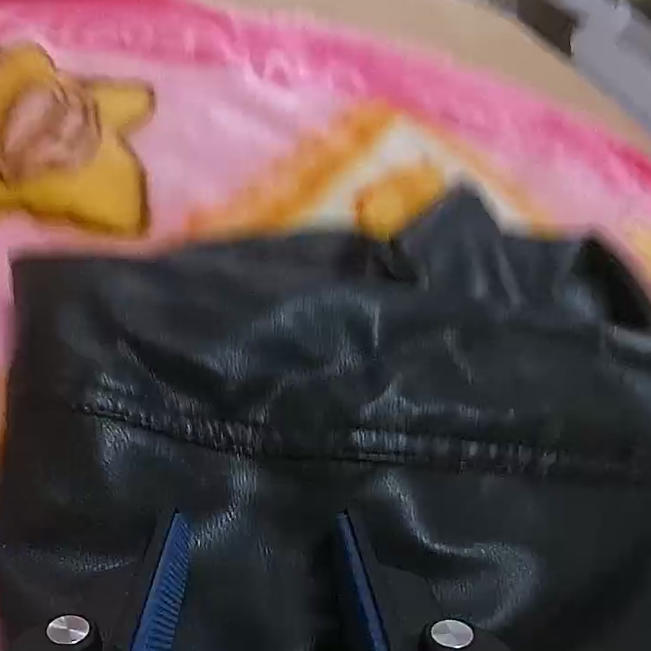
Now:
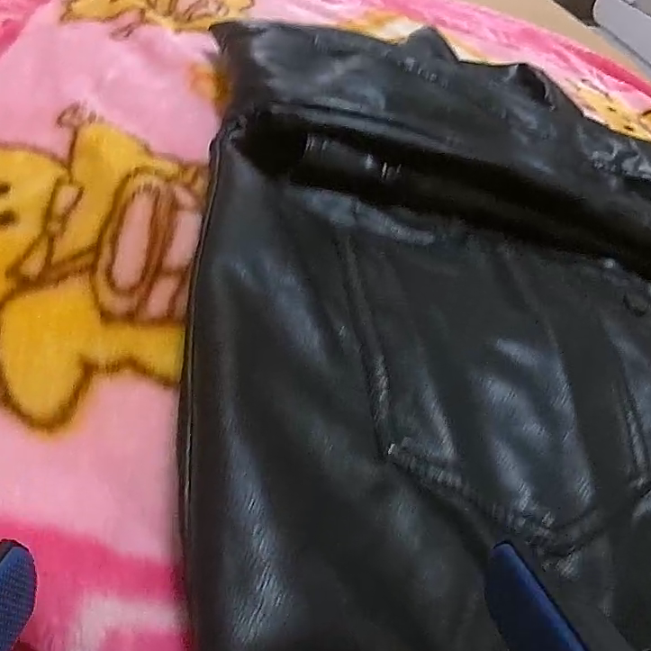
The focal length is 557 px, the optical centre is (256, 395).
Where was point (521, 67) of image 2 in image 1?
[592, 245]
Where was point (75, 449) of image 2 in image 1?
out of view
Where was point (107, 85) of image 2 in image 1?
out of view
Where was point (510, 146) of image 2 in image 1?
out of view
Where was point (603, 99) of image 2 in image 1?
out of view
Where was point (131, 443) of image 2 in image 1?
out of view
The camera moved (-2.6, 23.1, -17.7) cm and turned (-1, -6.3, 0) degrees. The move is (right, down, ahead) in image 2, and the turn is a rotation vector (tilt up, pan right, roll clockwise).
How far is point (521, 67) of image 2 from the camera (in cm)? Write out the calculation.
Match in image 1: (592, 245)
Lens distortion: too large to triangulate
Depth by eye ≈ 44.3 cm
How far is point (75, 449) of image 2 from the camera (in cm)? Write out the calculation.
Match in image 1: out of view, so can't triangulate
Depth by eye ≈ 16.0 cm
